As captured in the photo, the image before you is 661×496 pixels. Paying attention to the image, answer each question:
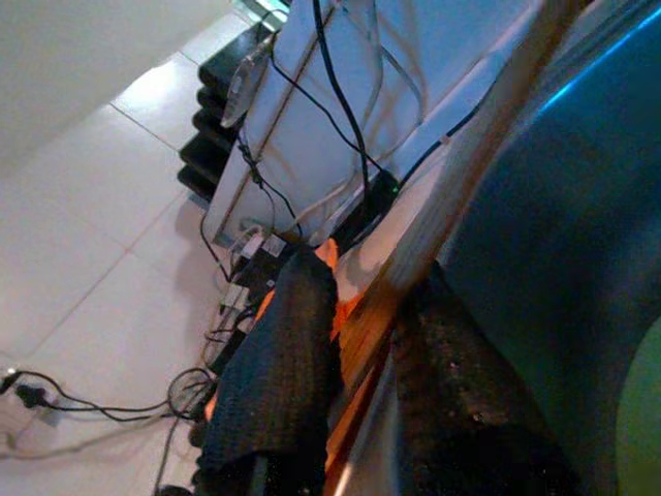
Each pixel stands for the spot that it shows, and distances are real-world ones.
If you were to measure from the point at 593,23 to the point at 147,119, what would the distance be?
37.12 inches

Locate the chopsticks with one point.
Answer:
[465, 176]

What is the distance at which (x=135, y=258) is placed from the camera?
0.871m

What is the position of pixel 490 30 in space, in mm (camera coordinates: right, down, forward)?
(155, -207, 397)

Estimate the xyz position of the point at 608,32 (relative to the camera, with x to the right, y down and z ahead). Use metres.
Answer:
(0.205, -0.156, 0.302)

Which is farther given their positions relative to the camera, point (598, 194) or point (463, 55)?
point (463, 55)

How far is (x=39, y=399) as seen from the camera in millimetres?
709

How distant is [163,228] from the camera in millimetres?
916

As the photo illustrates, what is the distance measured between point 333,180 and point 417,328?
0.580 meters

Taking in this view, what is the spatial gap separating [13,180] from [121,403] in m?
0.505

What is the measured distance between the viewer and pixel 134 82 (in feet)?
3.338

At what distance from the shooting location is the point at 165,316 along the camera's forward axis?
84.9cm

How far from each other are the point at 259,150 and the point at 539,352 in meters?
0.489

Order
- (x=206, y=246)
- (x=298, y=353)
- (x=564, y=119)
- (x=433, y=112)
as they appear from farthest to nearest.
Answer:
(x=206, y=246) → (x=433, y=112) → (x=564, y=119) → (x=298, y=353)

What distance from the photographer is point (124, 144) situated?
953 mm

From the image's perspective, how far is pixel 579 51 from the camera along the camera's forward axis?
1.062ft

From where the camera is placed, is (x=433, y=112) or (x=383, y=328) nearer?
(x=383, y=328)

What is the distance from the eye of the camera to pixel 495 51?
1.335 feet
